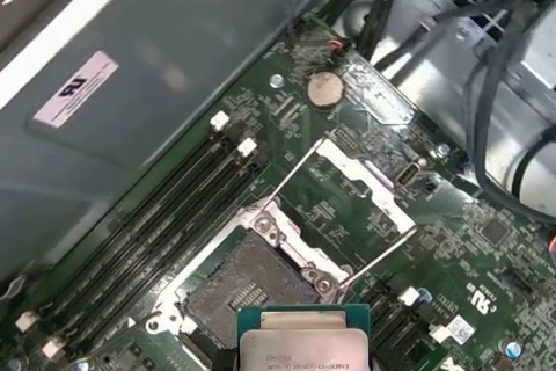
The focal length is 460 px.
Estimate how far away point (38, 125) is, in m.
0.150
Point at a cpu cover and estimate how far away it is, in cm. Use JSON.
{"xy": [367, 180], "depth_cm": 25.7}
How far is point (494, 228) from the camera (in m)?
0.254
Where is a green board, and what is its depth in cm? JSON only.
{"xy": [512, 293], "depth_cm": 25.1}
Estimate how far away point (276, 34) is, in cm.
26.0
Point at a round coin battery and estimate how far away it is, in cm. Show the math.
Position in the image: (326, 86)
Endpoints: (306, 90), (344, 90)
Size in pixels = 344 - 306 = 38 px
Physical size ≈ 2.1 cm
Depth = focal length · physical size / size in pixels = 460 · 2.1 / 38 = 25.4 cm
